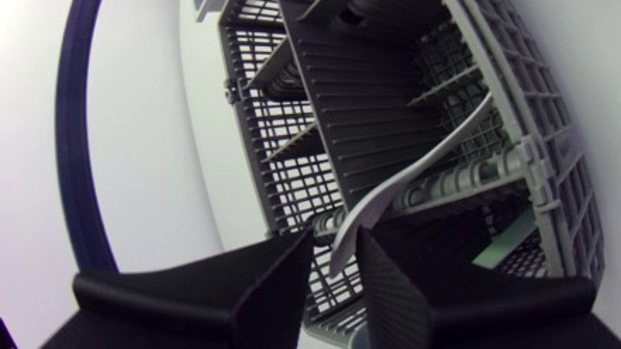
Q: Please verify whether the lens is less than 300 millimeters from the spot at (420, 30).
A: yes
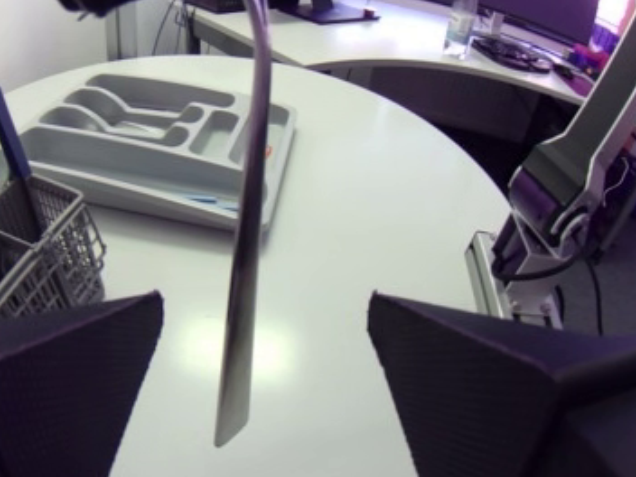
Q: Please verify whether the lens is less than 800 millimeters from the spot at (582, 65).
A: no
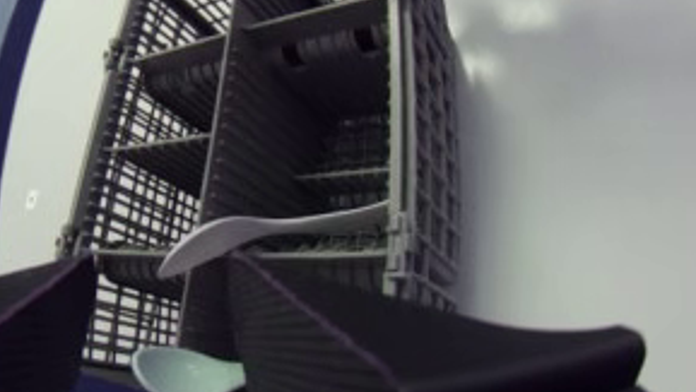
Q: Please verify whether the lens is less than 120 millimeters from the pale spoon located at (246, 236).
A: no
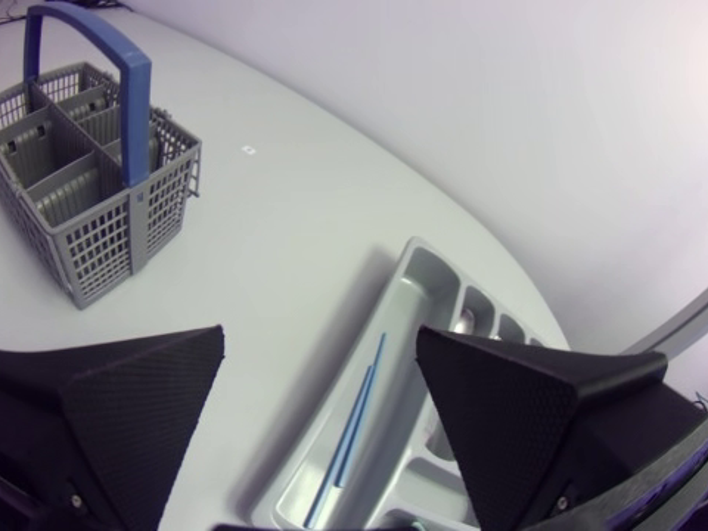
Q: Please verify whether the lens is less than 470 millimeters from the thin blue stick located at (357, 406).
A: yes
